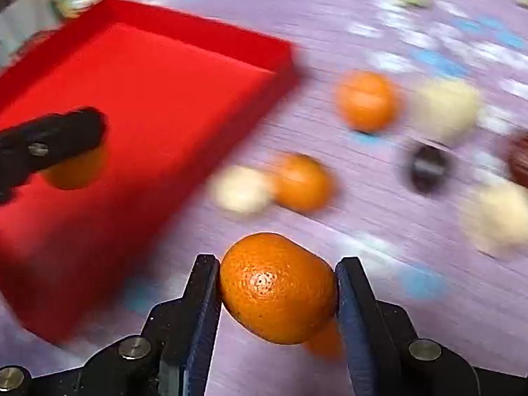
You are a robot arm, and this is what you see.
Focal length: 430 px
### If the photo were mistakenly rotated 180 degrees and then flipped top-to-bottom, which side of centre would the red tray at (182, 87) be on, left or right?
Right

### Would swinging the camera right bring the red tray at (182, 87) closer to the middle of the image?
No

